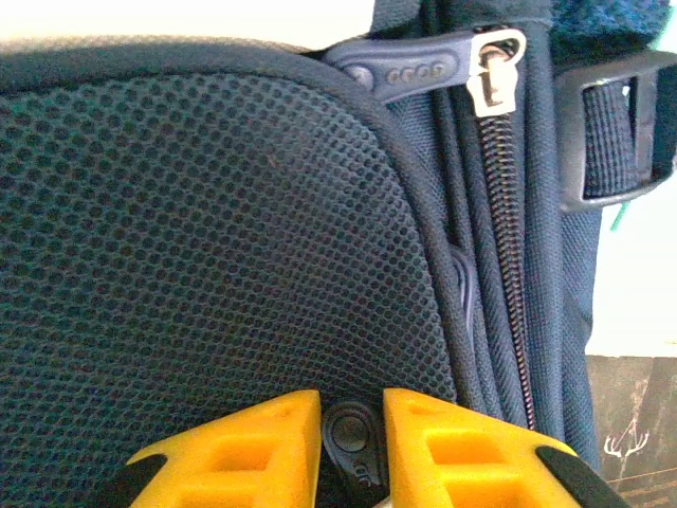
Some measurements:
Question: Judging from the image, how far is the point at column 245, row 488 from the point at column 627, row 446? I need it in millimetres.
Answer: 164 mm

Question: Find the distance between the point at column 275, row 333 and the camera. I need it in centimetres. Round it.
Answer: 8 cm

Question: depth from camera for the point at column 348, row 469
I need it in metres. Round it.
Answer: 0.08 m

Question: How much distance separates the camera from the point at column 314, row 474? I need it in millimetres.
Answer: 76 mm

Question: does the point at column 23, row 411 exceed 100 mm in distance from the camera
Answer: no

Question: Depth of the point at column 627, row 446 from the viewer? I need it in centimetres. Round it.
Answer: 16 cm

